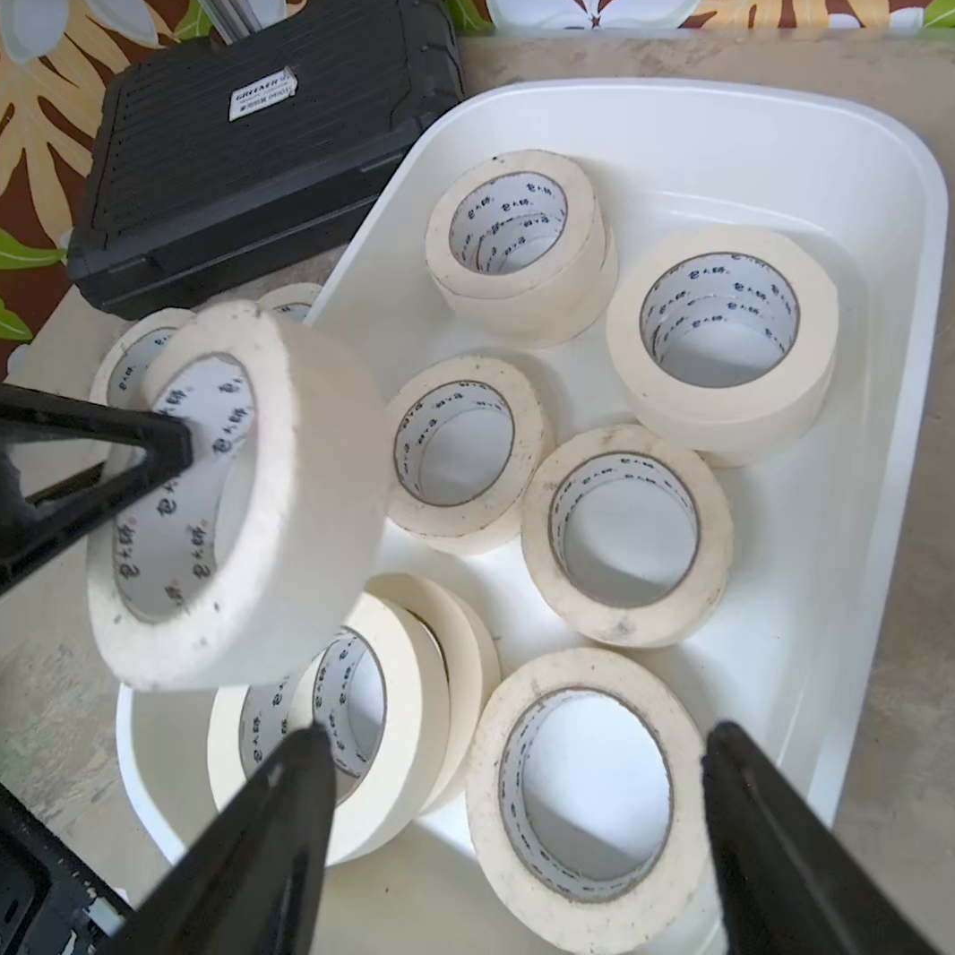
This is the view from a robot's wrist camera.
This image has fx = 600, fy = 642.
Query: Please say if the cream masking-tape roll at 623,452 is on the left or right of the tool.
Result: Right
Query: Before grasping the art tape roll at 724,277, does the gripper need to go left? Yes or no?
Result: No
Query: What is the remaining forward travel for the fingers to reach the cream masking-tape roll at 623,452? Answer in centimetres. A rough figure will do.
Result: Approximately 24 centimetres
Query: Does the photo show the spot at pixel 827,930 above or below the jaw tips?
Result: Below
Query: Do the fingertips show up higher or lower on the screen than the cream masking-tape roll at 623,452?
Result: Lower
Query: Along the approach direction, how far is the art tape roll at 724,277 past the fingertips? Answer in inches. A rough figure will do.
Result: Approximately 11 inches
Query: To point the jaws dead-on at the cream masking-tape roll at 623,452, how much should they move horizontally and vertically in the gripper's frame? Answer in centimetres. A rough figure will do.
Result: Right by 6 centimetres / down by 8 centimetres
